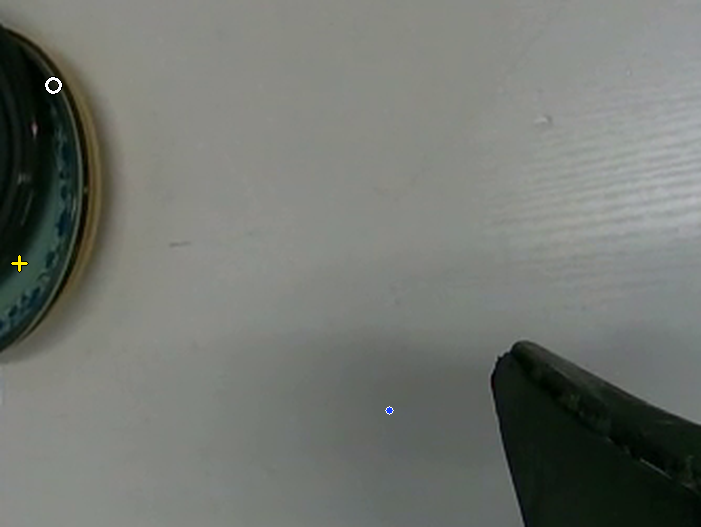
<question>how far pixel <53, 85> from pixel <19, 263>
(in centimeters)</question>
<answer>Around 7.7 centimetres, point to point.</answer>
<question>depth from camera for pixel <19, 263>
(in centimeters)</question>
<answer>The depth is 33.9 centimetres.</answer>
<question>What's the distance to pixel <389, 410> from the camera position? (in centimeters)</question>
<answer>Looks like 30.8 centimetres.</answer>
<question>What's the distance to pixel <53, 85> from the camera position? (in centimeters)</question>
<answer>I'd say 32.5 centimetres.</answer>
